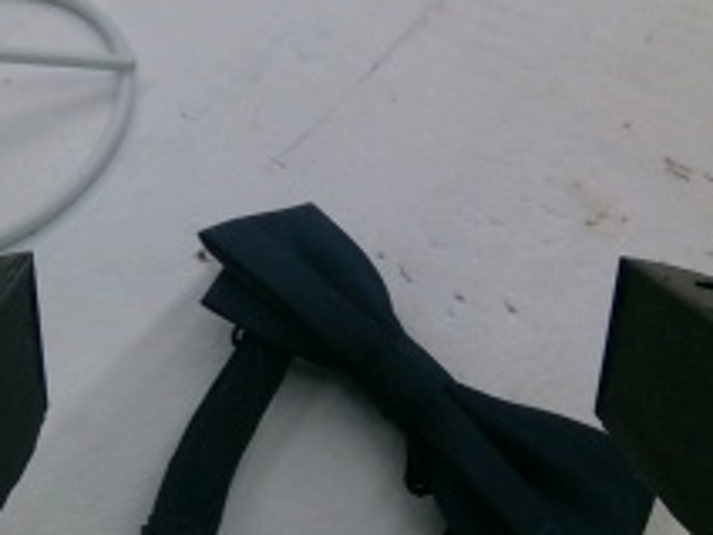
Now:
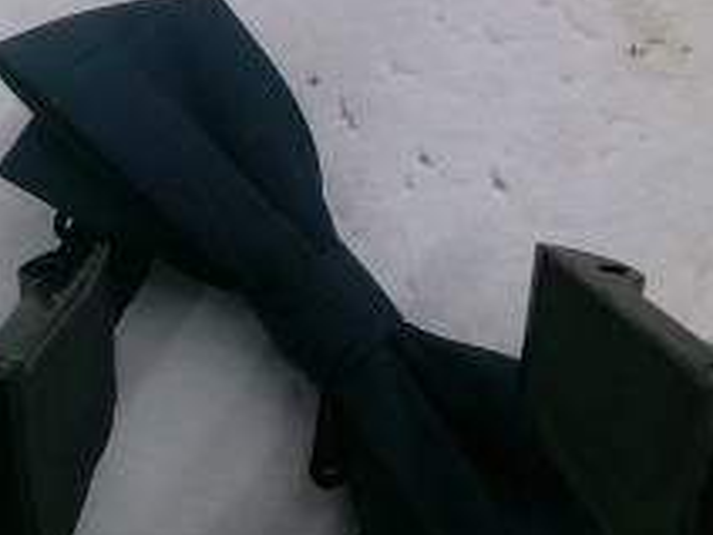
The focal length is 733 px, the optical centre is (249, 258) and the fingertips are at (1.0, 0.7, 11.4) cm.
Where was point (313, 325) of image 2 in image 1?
[395, 381]
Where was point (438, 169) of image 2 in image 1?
[469, 303]
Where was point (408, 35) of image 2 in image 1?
[438, 224]
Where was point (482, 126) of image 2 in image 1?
[494, 275]
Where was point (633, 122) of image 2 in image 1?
[597, 265]
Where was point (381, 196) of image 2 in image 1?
[433, 322]
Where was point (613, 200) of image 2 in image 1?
[592, 314]
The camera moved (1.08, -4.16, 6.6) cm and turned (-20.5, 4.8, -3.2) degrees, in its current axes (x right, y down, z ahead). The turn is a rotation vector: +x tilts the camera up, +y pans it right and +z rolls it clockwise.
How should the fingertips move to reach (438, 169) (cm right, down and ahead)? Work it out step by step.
Match in image 1: (469, 303)
Lens distortion: small
With the camera's turn undone = (469, 303) rotated by (20.5, -4.8, 3.2) degrees = (415, 47)
Shift in y = 47 - 169 = -122 px
Pixels from centre = 47 - 258 = -211 px
Depth = (focal length * move down - pixels from centre * move ahead) / shift = (733 * (-4.16) - (-211) * 6.6) / (-122) = (-3049.28 - (-1392.6)) / (-122) = -1656.68 / (-122) = 13.6 cm
Right of the camera = (x - centre x) * depth / focal length = (438 - 249) * 13.6 / 733 = 3.5 cm
Down from the camera = (y - centre y) * depth / focal length = (169 - 258) * 13.6 / 733 = -1.7 cm
From the fingertips = (right, down, depth) - fingertips = (3.5, -1.7, 13.6) - (1.0, 0.7, 11.4) = (2.5, -2.4, 2.2) cm
Is that point where the fingertips would close? no
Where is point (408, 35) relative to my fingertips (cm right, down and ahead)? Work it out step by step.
Match in image 1: (438, 224)
Lens distortion: small
With the camera's turn undone = (438, 224) rotated by (20.5, -4.8, 3.2) degrees = (395, -42)
Shift in y = -42 - 35 = -77 px
Pixels from centre = -42 - 258 = -300 px
Depth = (focal length * move down - pixels from centre * move ahead) / shift = (733 * (-4.16) - (-300) * 6.6) / (-77) = (-3049.28 - (-1980)) / (-77) = -1069.28 / (-77) = 13.9 cm
Right of the camera = (x - centre x) * depth / focal length = (408 - 249) * 13.9 / 733 = 3.0 cm
Down from the camera = (y - centre y) * depth / focal length = (35 - 258) * 13.9 / 733 = -4.2 cm
From the fingertips = (right, down, depth) - fingertips = (3.0, -4.2, 13.9) - (1.0, 0.7, 11.4) = (2.0, -4.9, 2.5) cm
Is that point where the fingertips would close? no
